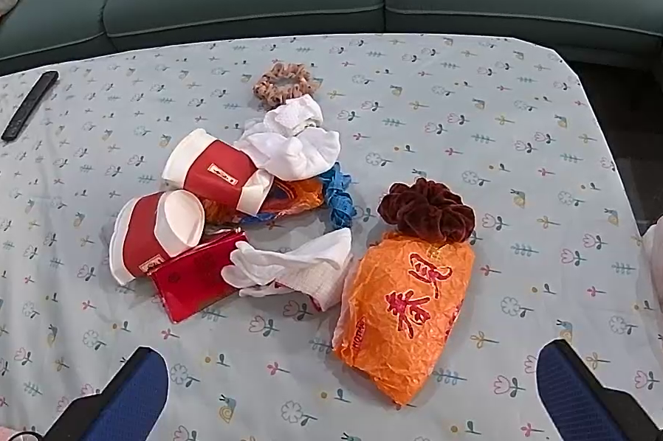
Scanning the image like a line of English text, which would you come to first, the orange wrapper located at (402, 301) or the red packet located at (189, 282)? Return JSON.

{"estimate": "the red packet"}

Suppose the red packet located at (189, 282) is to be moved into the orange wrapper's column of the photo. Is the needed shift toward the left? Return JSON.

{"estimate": "no"}

